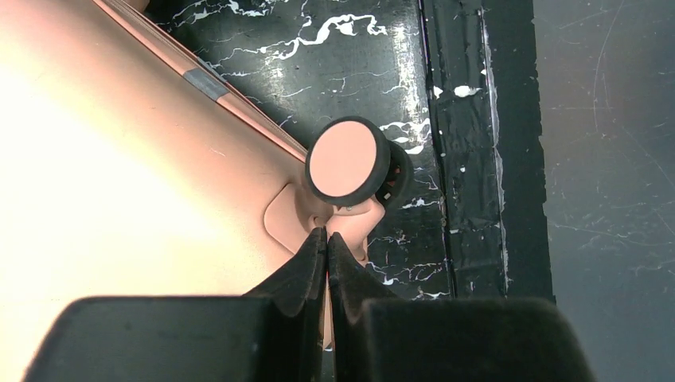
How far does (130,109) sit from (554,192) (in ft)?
1.450

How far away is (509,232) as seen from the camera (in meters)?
0.419

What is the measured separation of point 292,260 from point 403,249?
0.342m

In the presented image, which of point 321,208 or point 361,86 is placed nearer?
point 321,208

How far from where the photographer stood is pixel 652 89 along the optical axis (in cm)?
38.7

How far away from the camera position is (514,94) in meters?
0.392

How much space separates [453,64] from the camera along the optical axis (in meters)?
0.390

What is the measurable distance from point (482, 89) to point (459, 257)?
0.666 feet

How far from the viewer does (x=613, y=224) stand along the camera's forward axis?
0.415 meters

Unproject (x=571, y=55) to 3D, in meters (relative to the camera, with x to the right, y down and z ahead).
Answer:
(0.270, -0.157, 0.383)

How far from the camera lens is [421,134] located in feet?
1.323

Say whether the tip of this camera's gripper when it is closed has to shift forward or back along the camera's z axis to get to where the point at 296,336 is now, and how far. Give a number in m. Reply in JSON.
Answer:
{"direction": "back", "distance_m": 0.104}

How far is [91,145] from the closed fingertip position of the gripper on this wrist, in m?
0.137

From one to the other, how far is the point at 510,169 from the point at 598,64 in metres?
0.150

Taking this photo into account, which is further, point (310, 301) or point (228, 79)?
point (228, 79)

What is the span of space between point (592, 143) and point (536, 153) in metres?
0.066

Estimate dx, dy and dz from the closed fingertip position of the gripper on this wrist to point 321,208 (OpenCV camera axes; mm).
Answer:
(-3, -9, 63)

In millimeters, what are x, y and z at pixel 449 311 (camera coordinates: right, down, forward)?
(11, 11, 33)

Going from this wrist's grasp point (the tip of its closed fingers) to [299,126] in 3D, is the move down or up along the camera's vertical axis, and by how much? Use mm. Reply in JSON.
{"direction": "up", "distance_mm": 98}

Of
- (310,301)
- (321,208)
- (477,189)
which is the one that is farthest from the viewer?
(477,189)

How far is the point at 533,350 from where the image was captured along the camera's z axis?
3.1cm

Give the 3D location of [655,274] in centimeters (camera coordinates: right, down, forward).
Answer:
(40.5, 10.1, 42.5)

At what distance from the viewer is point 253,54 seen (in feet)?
1.289

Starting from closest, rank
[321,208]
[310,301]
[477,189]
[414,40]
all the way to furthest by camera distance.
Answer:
[310,301] < [321,208] < [414,40] < [477,189]

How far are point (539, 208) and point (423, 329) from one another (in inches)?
17.83

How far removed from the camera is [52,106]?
0.181 m

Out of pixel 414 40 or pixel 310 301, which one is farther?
pixel 414 40
